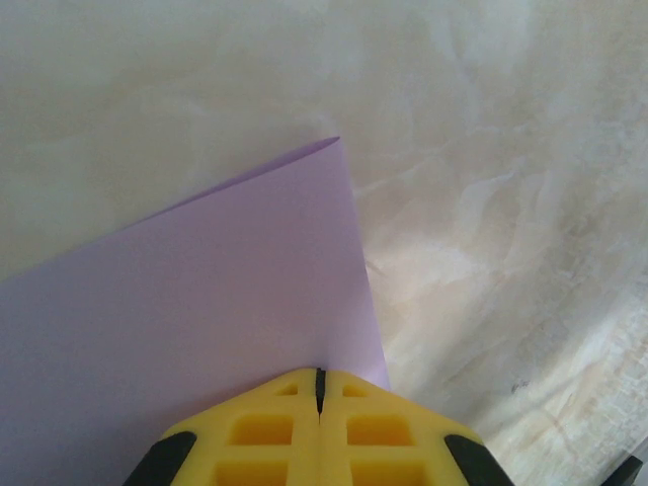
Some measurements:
**Question:** Where is the thin lilac paper sheet seen at (235, 289) left-right relative to the gripper fingers, and how far (cm)?
**Answer:** left 1.6 centimetres

**Question:** what depth is the thin lilac paper sheet seen at (235, 289) at
[A] 16.2 centimetres
[B] 7.4 centimetres
[C] 3.4 centimetres
[D] 1.5 centimetres
**Answer:** B

